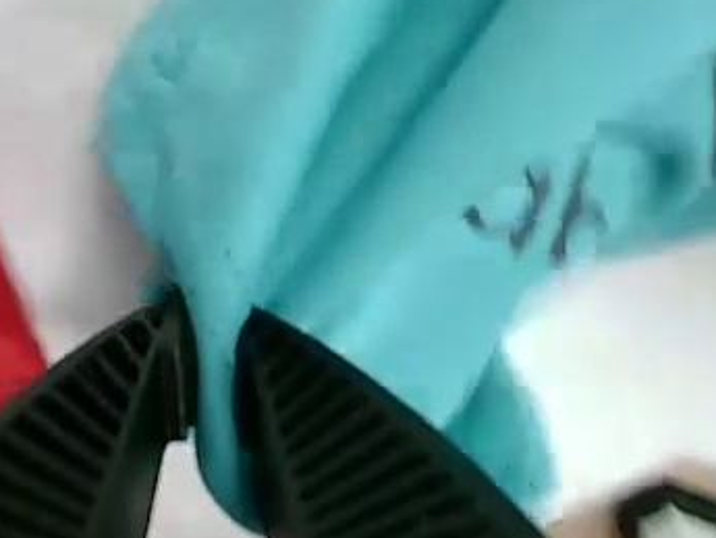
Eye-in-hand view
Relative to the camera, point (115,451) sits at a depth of 10 centimetres.
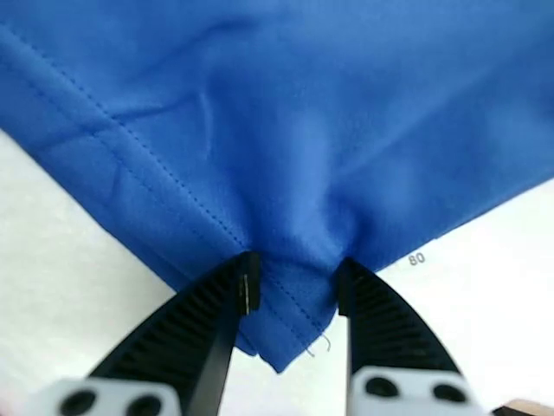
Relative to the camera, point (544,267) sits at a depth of 13 centimetres.
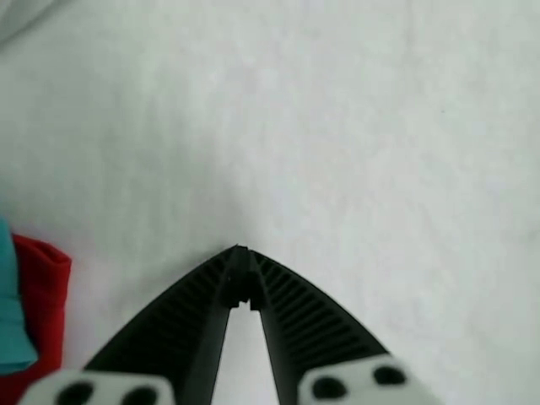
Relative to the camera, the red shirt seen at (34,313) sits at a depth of 14 centimetres.
